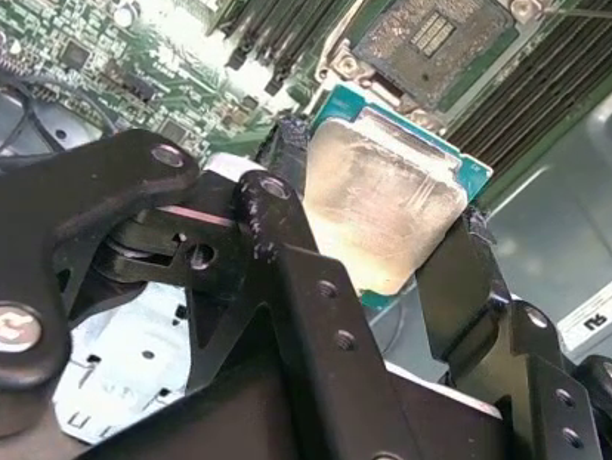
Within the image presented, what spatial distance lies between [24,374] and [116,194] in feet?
0.121

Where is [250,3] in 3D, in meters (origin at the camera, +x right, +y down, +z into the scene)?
(-0.025, -0.103, 0.268)

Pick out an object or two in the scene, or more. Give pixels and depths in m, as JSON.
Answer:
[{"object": "cpu", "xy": [383, 191], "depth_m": 0.142}, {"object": "white sticker", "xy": [600, 309], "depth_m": 0.225}]

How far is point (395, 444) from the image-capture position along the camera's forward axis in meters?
0.066

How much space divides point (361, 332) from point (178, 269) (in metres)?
0.039

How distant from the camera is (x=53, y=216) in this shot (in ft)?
0.262

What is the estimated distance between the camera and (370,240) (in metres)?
0.149

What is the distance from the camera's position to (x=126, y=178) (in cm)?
9.5

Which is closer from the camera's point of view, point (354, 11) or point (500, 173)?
point (354, 11)

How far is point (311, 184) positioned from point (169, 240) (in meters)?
0.047

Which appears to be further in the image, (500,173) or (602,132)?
(500,173)

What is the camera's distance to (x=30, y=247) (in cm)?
7.3

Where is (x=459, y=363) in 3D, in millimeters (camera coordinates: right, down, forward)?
(32, 28, 122)

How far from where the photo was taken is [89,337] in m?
0.294

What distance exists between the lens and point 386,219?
0.146 metres

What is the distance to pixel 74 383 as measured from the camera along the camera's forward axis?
305mm

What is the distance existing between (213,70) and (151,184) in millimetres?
208

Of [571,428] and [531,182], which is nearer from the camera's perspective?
[571,428]
